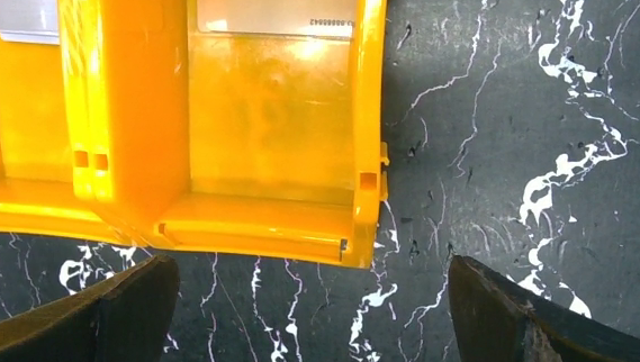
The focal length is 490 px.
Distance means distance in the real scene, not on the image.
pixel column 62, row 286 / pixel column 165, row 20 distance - 0.190 m
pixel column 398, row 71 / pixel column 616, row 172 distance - 0.125 m
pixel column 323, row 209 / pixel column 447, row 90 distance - 0.091 m
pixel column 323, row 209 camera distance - 0.266 m
